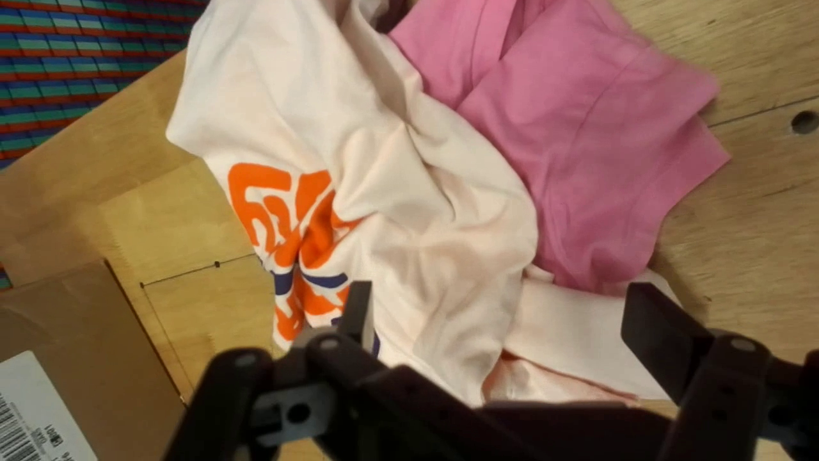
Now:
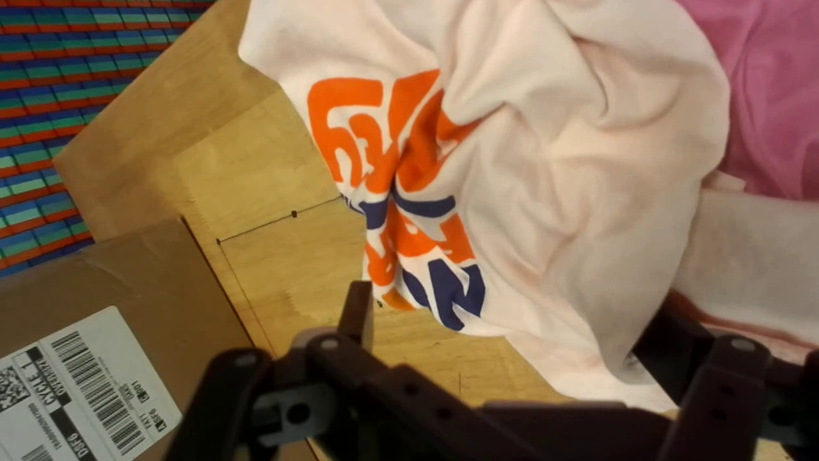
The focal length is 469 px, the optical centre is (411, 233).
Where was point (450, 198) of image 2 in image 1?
[342, 275]
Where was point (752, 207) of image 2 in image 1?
[553, 294]
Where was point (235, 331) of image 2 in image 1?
[157, 371]
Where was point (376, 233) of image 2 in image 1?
[283, 298]
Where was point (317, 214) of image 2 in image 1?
[239, 265]
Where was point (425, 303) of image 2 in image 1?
hidden
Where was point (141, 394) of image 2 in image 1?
[54, 438]
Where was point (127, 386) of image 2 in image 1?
[39, 430]
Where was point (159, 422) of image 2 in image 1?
out of view
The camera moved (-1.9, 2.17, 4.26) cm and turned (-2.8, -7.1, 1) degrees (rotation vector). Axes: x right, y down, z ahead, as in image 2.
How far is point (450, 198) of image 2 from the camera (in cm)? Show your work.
Match in image 1: (342, 275)
Lens distortion: small
Without the rotation = (342, 275) rotated by (2.8, 7.1, -1) degrees = (401, 252)
Parallax in y = 252 - 198 = 54 px
Pixels from centre = 252 - 233 = 19 px
Depth = (focal length × move down - pixels from centre × move ahead) / parallax = (469 × 2.17 - 19 × 4.26) / 54 = (1017.73 - 80.94) / 54 = 936.79 / 54 = 17.3 cm
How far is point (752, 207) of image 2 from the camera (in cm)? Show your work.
Match in image 1: (553, 294)
Lens distortion: small
Without the rotation = (553, 294) rotated by (2.8, 7.1, -1) degrees = (619, 270)
Parallax in x = 619 - 752 = -133 px
Pixels from centre = 619 - 411 = 208 px
Depth = (focal length × move right - pixels from centre × move ahead) / parallax = (469 × (-1.9) - 208 × 4.26) / (-133) = (-891.1 - 886.08) / (-133) = -1777.18 / (-133) = 13.4 cm
